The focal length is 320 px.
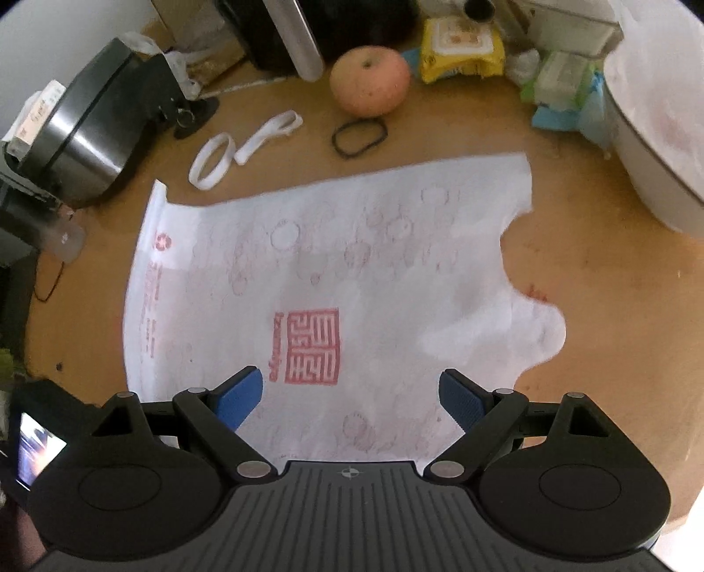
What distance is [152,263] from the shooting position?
29.7cm

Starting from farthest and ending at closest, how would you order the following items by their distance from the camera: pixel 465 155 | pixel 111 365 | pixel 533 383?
pixel 111 365 → pixel 465 155 → pixel 533 383

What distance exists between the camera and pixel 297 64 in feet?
0.879

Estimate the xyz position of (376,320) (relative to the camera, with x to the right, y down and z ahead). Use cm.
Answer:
(1.9, 1.3, 21.3)

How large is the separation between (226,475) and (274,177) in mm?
282

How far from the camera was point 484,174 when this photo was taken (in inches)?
8.06

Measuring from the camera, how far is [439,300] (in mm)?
200

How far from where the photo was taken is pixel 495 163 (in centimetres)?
20.1

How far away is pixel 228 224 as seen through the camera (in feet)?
0.926

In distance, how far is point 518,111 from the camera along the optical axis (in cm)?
22.6

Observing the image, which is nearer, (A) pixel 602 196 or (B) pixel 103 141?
(A) pixel 602 196

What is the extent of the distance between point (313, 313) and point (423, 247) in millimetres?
90

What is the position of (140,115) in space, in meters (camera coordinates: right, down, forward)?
(-0.326, -0.290, 0.373)

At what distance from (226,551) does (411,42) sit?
455mm

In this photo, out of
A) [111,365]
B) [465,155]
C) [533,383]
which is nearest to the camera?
[533,383]

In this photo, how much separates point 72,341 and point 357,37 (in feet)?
1.874

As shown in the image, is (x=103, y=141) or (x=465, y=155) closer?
(x=465, y=155)

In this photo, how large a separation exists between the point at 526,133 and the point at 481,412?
0.242m

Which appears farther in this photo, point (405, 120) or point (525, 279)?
point (405, 120)

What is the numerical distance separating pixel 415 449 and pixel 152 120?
568 millimetres

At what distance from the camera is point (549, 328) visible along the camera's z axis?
0.176 metres

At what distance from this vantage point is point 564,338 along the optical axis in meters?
0.172

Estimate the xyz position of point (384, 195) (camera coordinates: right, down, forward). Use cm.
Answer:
(2.7, -7.9, 23.5)
